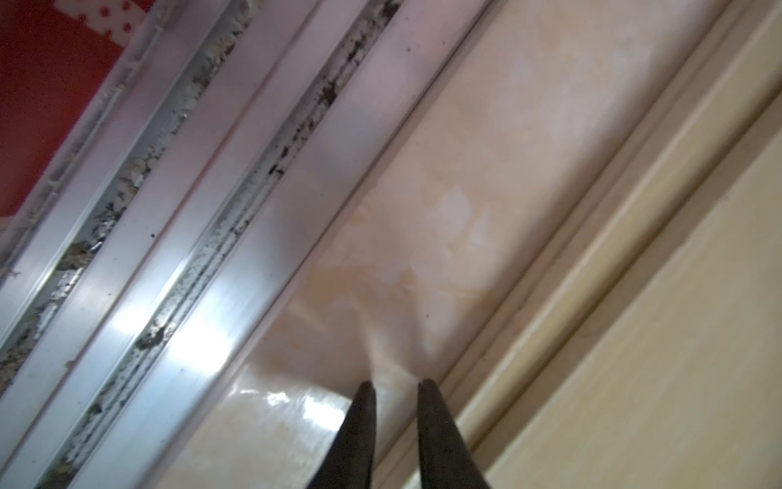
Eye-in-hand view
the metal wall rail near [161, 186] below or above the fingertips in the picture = Above.
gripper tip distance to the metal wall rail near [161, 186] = 12 cm.
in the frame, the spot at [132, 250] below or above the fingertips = Above.
